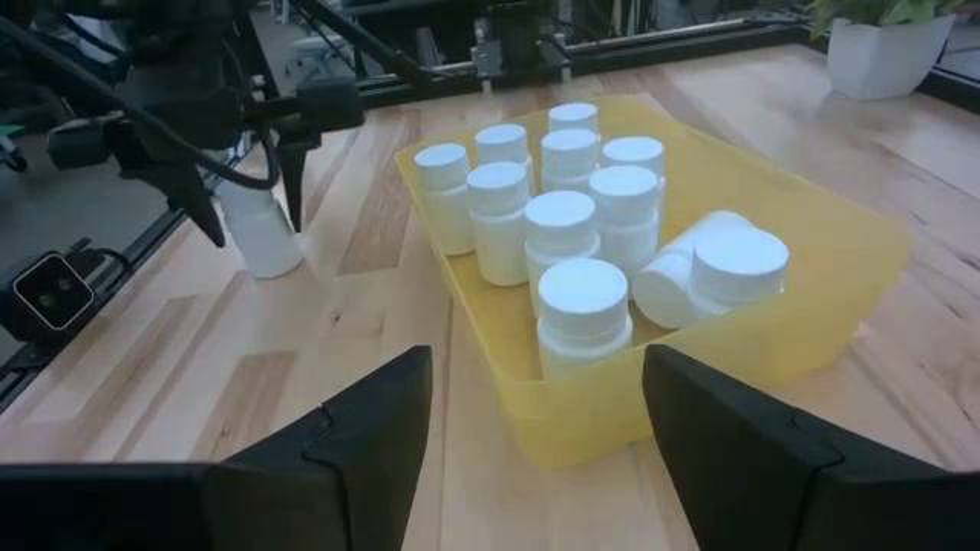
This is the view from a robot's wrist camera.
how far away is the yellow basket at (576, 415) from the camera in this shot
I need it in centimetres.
Around 19 centimetres.
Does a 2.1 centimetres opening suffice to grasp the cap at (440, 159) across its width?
No.
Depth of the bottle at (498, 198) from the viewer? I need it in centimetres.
Around 29 centimetres.
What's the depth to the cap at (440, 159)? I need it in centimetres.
Around 33 centimetres.
